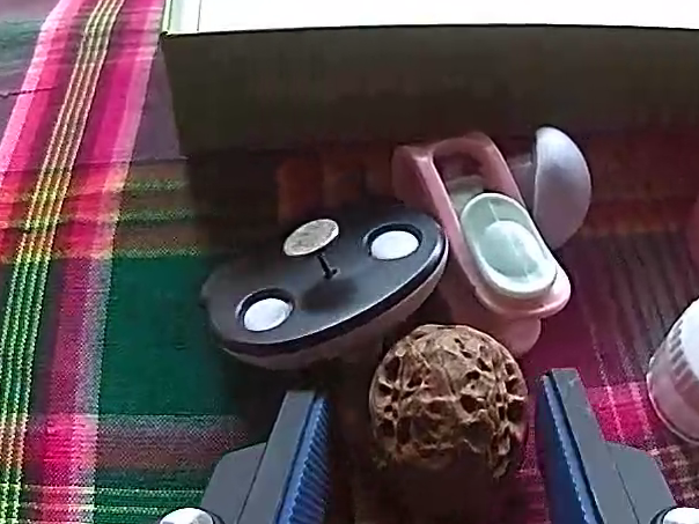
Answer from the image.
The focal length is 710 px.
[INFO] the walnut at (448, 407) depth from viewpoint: 10 centimeters
